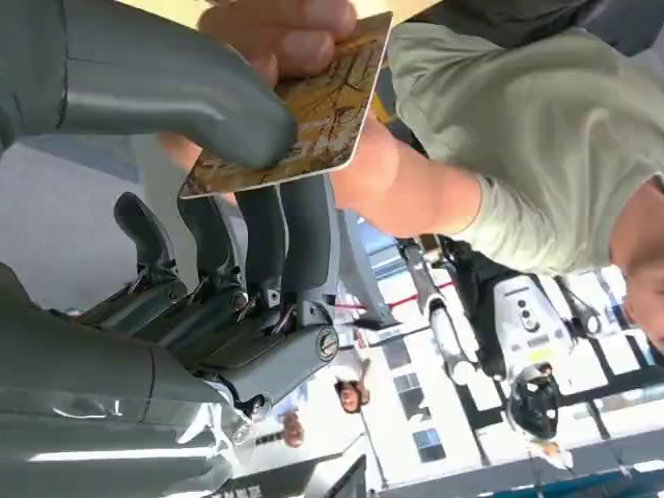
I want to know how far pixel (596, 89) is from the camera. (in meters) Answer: 0.574 m.
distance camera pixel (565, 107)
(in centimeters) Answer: 58.0 cm.
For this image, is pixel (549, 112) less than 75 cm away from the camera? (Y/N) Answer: Y.
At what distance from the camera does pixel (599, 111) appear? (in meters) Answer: 0.569 m.
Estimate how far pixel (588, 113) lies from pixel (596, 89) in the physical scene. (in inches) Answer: 1.3 in.
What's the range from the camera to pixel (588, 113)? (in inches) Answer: 22.4 in.
